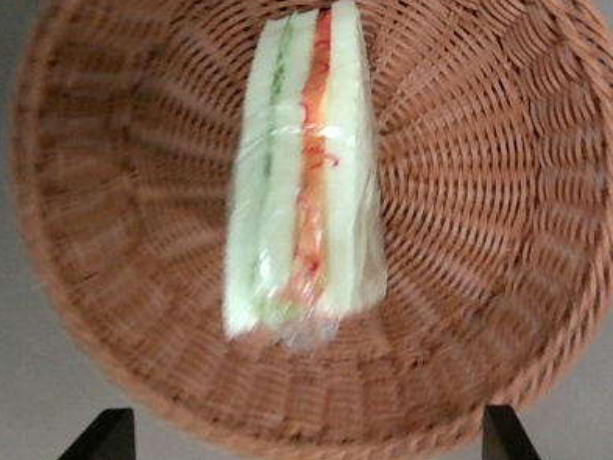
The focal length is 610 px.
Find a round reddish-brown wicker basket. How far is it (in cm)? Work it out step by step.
Pixel: (548, 60)
Endpoints: (50, 0), (603, 316)
Apparent span = √((603 - 50)² + (316 - 0)²) = 637 px
Physical span ≈ 28.8 cm
Depth = focal length × physical span / apparent span = 610 × 28.8 / 637 = 27.6 cm
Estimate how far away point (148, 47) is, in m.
0.30
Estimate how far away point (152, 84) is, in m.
0.31
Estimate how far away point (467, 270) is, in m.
0.33
